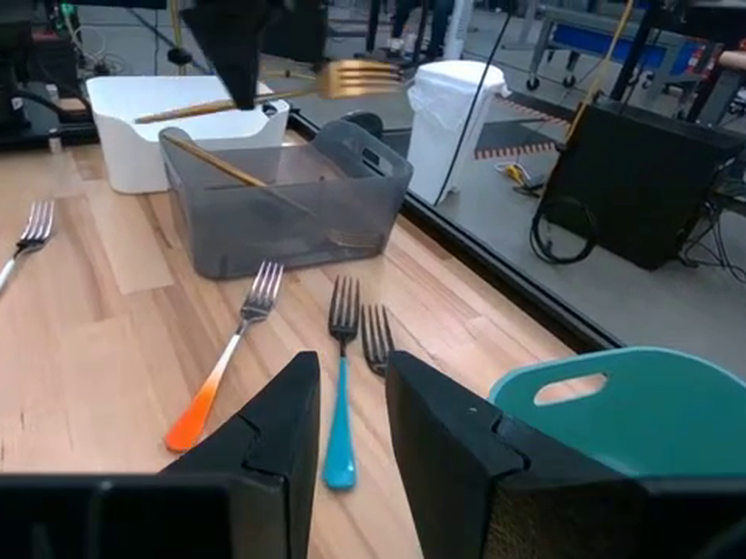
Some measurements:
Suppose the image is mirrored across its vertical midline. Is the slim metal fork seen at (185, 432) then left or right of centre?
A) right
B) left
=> A
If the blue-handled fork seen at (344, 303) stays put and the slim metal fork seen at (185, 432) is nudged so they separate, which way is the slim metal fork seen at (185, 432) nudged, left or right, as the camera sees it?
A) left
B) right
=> A
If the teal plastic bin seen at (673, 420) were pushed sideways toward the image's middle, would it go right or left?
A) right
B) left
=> B
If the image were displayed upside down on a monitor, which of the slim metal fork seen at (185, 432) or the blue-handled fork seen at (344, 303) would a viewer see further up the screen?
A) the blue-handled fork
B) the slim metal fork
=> B
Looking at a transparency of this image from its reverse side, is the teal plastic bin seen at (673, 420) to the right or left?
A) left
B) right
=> A
